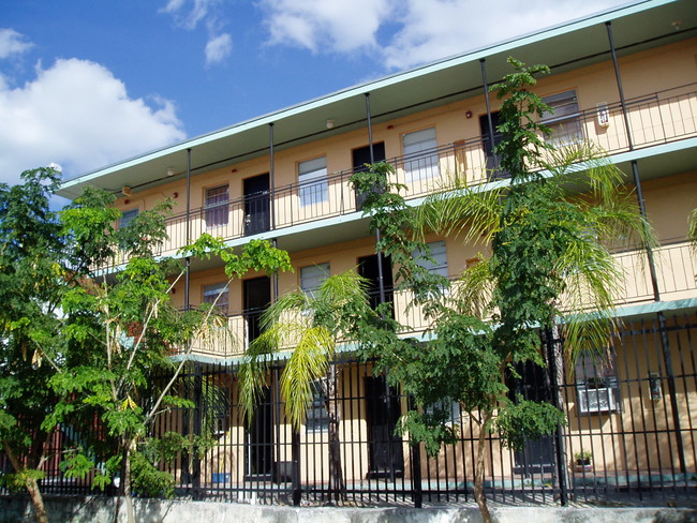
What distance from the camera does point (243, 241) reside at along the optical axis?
50.8 ft

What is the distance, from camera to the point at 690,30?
1322cm

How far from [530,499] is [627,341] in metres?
4.56

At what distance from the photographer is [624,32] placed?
13195 mm

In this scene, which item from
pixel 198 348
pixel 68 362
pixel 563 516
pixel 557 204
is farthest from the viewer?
pixel 198 348

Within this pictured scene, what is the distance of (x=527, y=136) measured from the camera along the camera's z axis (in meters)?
6.81

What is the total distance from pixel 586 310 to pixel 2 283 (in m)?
9.03

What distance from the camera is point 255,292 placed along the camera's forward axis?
699 inches

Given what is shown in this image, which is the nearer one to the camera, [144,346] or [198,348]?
[144,346]

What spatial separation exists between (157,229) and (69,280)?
1751 mm

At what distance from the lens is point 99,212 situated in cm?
1005

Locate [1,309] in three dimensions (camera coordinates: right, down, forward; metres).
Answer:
(-5.58, 0.77, 10.21)

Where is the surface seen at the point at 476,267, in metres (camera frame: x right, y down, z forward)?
(1.99, 0.09, 9.84)

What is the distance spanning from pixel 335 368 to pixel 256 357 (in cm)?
134

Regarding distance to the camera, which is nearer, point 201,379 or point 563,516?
point 563,516

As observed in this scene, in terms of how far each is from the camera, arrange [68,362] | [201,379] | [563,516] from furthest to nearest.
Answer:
[201,379], [68,362], [563,516]

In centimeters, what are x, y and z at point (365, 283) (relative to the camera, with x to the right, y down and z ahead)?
(41, 54, 1570)

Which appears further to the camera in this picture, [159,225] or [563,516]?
[159,225]

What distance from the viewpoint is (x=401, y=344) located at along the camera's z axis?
711 centimetres

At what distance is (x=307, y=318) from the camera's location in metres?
9.99

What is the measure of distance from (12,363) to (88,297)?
2.69 meters

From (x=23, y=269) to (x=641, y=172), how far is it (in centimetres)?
1183

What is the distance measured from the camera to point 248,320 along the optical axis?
16.5 m
